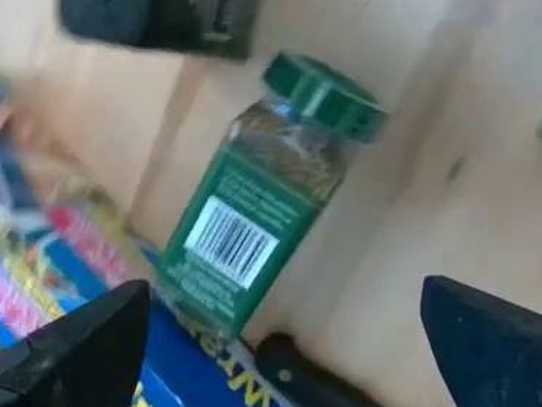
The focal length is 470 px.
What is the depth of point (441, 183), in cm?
17.8
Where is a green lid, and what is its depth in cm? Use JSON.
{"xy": [325, 96], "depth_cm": 14.0}
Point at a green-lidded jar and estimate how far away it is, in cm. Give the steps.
Pixel: (280, 164)
Opposite edges: (212, 162), (309, 227)
Size in the image = sqrt((309 - 212)^2 + (227 - 162)^2) = 117 px
Actual size: about 3.9 cm
Depth = focal length * actual size / size in the image = 470 * 3.9 / 117 = 15.7 cm
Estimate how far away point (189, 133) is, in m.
0.21
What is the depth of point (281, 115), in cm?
15.2
